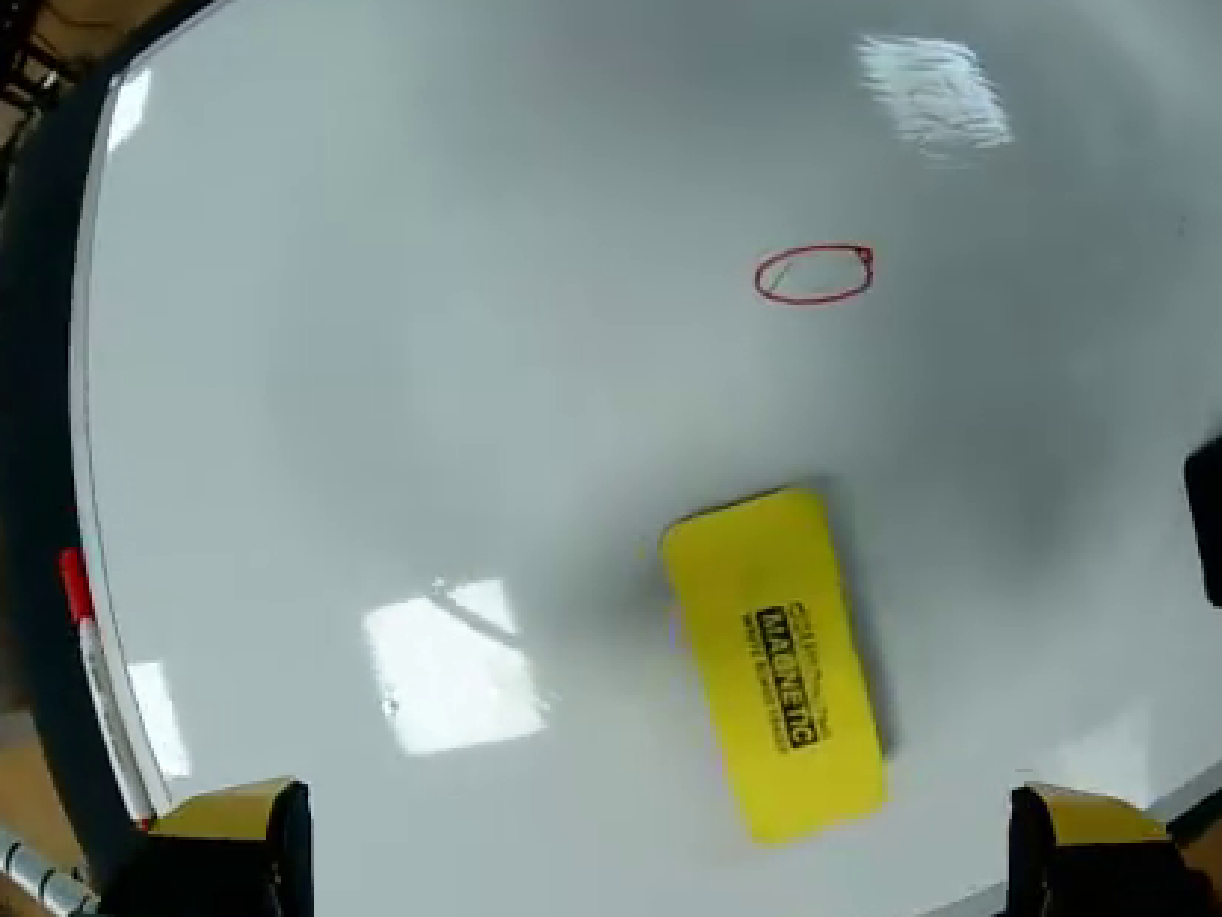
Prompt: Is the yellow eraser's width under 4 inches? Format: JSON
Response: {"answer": true}

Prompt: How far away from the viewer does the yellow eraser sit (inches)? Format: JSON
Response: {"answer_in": 7.1}

